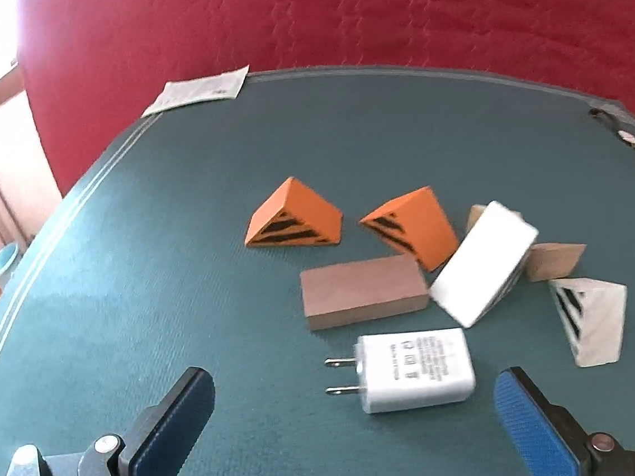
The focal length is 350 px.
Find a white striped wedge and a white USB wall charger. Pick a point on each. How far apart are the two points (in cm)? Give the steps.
White striped wedge: pixel (592, 319), depth ≈ 14.1 cm
White USB wall charger: pixel (414, 370), depth ≈ 12.6 cm
Difference across the image ≈ 9.5 cm
Depth difference = 14.1 - 12.6 = 1.5 cm
Distance = √(difference across the image² + depth difference²) = √(9.5² + 1.5²) = 9.6 cm
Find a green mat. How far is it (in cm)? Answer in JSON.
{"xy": [130, 324], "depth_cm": 16.4}
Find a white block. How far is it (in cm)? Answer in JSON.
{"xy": [484, 263], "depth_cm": 16.0}
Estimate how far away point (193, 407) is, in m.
0.09
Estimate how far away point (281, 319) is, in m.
0.17
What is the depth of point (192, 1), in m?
0.36
